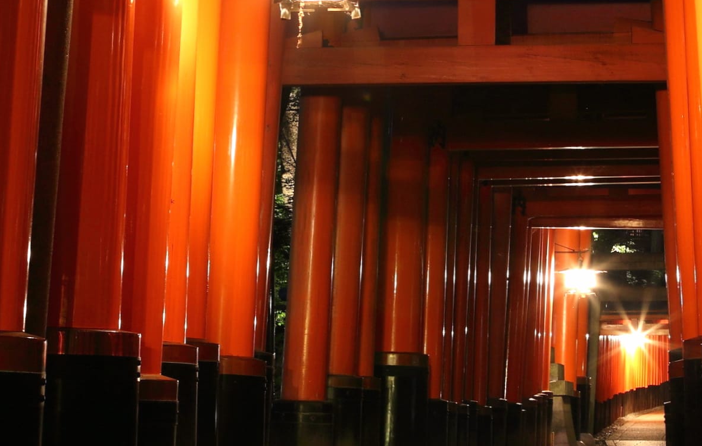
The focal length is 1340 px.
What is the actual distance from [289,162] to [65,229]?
15.5m

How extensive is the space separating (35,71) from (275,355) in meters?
17.8

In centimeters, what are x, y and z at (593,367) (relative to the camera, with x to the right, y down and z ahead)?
(614, 364, 3373)

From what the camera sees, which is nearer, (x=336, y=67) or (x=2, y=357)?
(x=2, y=357)

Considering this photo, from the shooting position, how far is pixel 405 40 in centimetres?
1413

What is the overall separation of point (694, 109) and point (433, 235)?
24.5 ft

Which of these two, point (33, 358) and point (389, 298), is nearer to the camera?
point (33, 358)

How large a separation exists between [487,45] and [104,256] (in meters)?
6.84

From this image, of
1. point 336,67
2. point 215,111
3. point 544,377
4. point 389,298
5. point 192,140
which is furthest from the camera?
point 544,377

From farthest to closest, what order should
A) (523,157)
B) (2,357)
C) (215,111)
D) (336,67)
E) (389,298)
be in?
1. (523,157)
2. (389,298)
3. (336,67)
4. (215,111)
5. (2,357)

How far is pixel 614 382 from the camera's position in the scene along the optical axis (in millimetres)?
44210

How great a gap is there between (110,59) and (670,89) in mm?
5499

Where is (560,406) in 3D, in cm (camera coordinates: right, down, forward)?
(442, 387, 2819)

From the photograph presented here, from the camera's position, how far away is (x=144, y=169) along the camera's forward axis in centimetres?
664

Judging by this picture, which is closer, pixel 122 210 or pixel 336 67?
pixel 122 210

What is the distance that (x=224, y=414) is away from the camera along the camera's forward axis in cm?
972

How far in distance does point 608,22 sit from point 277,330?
10.1 metres

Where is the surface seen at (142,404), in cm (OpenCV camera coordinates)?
(-102, 88, 657)

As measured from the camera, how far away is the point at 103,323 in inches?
233

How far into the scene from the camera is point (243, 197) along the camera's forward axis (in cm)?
1007

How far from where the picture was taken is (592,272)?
2632cm

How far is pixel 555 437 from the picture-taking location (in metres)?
27.7

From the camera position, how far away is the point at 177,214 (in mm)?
7653
